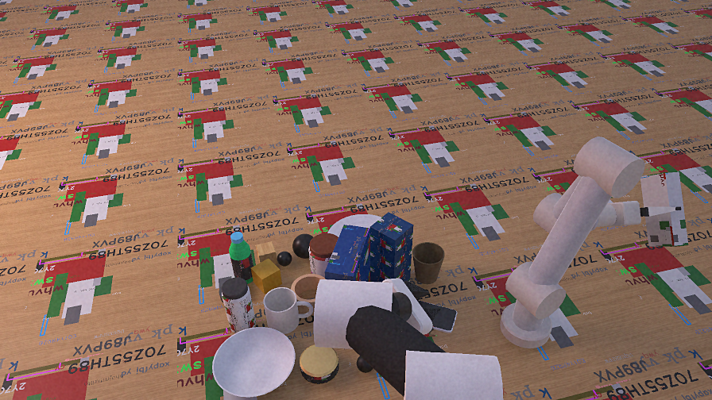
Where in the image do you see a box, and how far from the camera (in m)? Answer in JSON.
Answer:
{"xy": [391, 248], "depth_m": 1.271}

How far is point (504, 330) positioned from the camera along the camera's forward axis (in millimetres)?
1258

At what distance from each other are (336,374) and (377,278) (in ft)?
0.903

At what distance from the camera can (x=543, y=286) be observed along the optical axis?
1.150 meters

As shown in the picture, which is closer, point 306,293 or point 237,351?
point 237,351

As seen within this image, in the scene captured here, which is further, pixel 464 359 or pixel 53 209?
pixel 53 209

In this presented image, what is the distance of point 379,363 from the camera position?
75.8cm

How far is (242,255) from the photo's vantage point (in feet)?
4.427

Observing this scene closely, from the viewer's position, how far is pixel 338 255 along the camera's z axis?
1199 mm

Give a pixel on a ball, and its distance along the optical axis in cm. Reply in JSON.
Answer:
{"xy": [302, 245], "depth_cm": 143.8}

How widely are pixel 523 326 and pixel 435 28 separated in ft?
6.259

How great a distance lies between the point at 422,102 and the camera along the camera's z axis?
215.4cm

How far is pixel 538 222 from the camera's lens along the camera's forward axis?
1.261 m

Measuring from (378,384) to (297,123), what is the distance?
1140 mm

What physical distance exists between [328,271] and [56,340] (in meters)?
0.680

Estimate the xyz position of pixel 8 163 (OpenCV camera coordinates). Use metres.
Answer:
(-1.194, -0.127, 1.873)

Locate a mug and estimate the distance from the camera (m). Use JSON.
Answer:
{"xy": [281, 303], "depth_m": 1.327}

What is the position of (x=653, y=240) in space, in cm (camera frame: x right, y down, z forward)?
(72.3, 9.7, 132.4)

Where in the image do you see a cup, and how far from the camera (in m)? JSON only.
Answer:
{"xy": [427, 256], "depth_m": 1.420}

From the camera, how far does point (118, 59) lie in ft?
8.318

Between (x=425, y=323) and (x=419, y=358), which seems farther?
(x=425, y=323)
